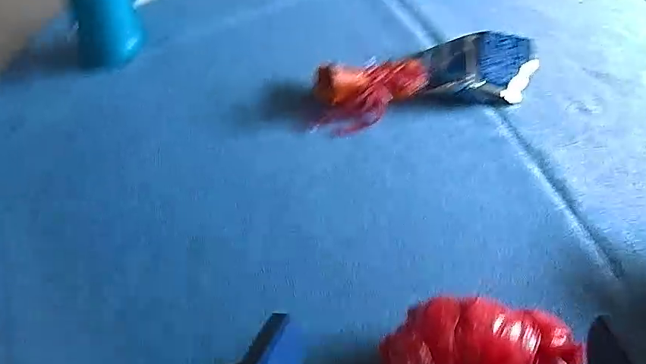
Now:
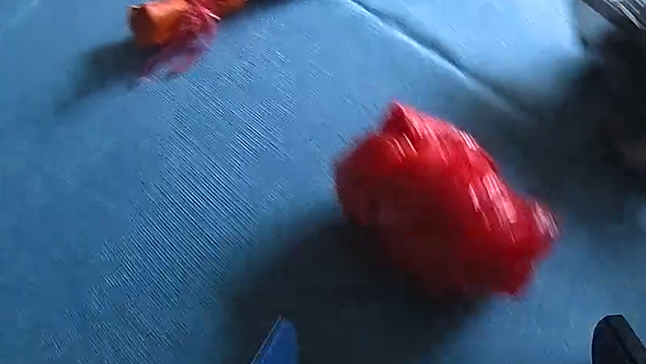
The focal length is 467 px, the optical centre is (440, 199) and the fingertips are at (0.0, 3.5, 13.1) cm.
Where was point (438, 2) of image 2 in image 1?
[579, 150]
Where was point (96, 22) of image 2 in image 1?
[287, 59]
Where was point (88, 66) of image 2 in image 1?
[268, 95]
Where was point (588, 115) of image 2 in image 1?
out of view
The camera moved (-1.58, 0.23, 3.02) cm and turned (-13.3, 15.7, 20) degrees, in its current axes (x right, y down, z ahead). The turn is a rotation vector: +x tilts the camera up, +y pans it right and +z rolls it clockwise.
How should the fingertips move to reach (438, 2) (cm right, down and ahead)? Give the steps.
In image 1: (579, 150)
Lens distortion: too large to triangulate
Depth by eye ≈ 26.0 cm
Right of the camera ≈ -0.2 cm
Down from the camera ≈ -11.7 cm
From the fingertips = (right, down, depth) - fingertips = (-0.2, -11.7, 26.0) - (0.0, 3.5, 13.1) = (-0.2, -15.2, 12.9) cm
Would the fingertips close on that exact spot? no
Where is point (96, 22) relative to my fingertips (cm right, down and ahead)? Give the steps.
In image 1: (287, 59)
Lens distortion: too large to triangulate
Depth by eye ≈ 21.1 cm
Right of the camera ≈ -21.0 cm
Down from the camera ≈ -10.8 cm
From the fingertips = (right, down, depth) - fingertips = (-21.0, -10.8, 21.1) - (0.0, 3.5, 13.1) = (-21.0, -14.3, 8.0) cm
Would the fingertips close on that exact spot? no
